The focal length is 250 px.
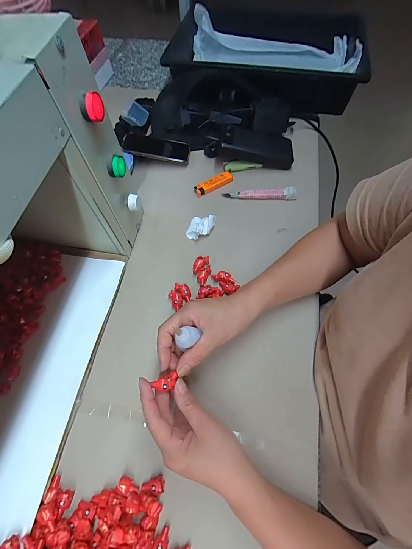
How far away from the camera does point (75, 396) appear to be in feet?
1.15

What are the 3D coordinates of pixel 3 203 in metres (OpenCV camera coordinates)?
(-0.160, -0.056, 0.202)

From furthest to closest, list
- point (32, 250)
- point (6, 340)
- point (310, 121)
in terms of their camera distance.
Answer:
1. point (310, 121)
2. point (32, 250)
3. point (6, 340)

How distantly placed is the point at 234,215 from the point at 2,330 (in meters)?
0.42

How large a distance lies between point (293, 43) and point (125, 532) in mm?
1182

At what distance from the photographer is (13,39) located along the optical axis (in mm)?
229

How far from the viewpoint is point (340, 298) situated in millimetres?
296

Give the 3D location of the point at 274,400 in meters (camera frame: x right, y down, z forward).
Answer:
(0.094, 0.172, 0.347)

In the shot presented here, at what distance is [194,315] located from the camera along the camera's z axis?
0.987ft

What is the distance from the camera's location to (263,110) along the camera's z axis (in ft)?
1.74

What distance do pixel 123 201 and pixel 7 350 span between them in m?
0.27

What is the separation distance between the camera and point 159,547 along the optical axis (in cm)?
27.1

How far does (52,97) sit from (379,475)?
448mm

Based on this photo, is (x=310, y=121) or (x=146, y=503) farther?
(x=310, y=121)

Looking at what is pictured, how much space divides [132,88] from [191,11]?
0.28 m

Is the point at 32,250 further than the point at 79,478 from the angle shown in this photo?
Yes

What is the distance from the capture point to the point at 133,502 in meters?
0.28

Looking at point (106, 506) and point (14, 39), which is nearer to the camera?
point (14, 39)

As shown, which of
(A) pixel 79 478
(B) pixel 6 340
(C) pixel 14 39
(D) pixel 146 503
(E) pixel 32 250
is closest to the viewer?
(C) pixel 14 39

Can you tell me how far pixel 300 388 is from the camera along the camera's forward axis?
0.35m

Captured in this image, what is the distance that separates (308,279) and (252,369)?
0.15 metres

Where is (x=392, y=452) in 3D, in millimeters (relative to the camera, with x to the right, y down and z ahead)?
(157, 150, 214)

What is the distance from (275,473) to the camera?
0.30m
